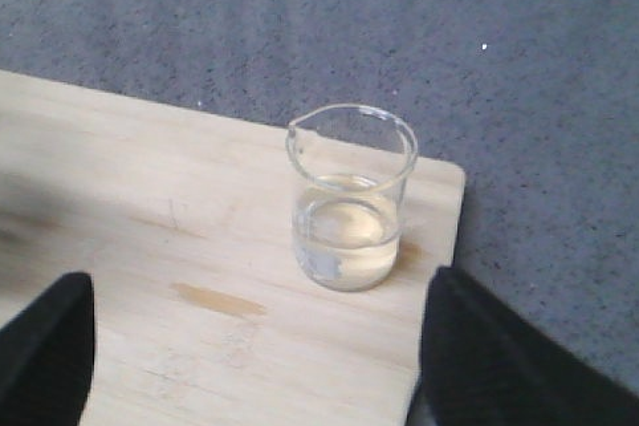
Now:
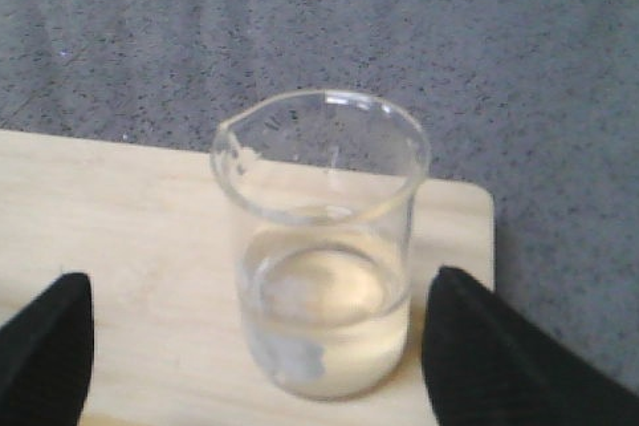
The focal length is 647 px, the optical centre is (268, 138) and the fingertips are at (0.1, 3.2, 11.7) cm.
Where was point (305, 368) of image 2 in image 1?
[331, 271]
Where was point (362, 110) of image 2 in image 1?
[381, 119]
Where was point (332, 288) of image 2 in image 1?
[350, 226]
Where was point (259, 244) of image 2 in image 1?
[307, 195]
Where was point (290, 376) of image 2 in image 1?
[322, 275]
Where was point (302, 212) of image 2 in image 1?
[337, 181]
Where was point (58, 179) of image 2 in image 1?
[161, 137]
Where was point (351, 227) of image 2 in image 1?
[368, 193]
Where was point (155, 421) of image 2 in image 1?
[239, 294]
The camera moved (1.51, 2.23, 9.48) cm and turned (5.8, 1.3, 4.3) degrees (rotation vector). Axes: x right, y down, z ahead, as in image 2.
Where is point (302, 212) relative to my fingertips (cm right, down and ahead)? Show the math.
Same point in image 1: (337, 181)
Lens distortion: small
With the camera's turn undone = (337, 181) rotated by (-5.8, -1.3, -4.3) degrees = (328, 242)
Parallax in y = 242 - 212 = 30 px
Pixels from centre = 242 - 138 = 104 px
Depth = (focal length * move down - pixels from centre * move ahead) / parallax = (647 * 2.23 - 104 * 9.48) / 30 = (1442.81 - 985.92) / 30 = 456.89 / 30 = 15.2 cm
Right of the camera = (x - centre x) * depth / focal length = (302 - 268) * 15.2 / 647 = 0.8 cm
Down from the camera = (y - centre y) * depth / focal length = (212 - 138) * 15.2 / 647 = 1.7 cm
From the fingertips = (right, down, depth) - fingertips = (0.8, 1.7, 15.2) - (0.1, 3.2, 11.7) = (0.7, -1.5, 3.5) cm
Between the fingers? no
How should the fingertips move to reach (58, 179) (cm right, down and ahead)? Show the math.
Same point in image 1: (161, 137)
Lens distortion: small
With the camera's turn undone = (161, 137) rotated by (-5.8, -1.3, -4.3) degrees = (148, 211)
Parallax in x = 148 - 58 = 90 px
Pixels from centre = 148 - 268 = -120 px
Depth = (focal length * move right - pixels from centre * move ahead) / parallax = (647 * 1.51 - (-120) * 9.48) / 90 = (976.97 - (-1137.6)) / 90 = 2114.57 / 90 = 23.5 cm
Right of the camera = (x - centre x) * depth / focal length = (58 - 268) * 23.5 / 647 = -7.6 cm
Down from the camera = (y - centre y) * depth / focal length = (179 - 138) * 23.5 / 647 = 1.5 cm
From the fingertips = (right, down, depth) - fingertips = (-7.6, 1.5, 23.5) - (0.1, 3.2, 11.7) = (-7.7, -1.7, 11.8) cm
Between the fingers? no
